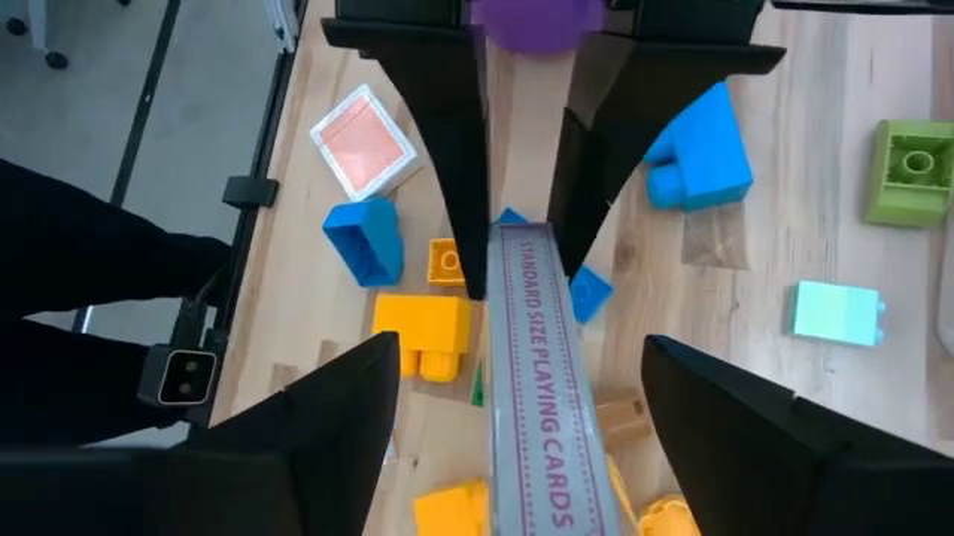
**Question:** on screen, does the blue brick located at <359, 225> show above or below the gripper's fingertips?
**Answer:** above

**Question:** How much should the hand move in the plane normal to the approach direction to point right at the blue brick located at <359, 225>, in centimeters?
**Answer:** 9.1 left / 3.1 down

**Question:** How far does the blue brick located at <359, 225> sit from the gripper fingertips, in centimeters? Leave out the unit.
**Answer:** 24.4

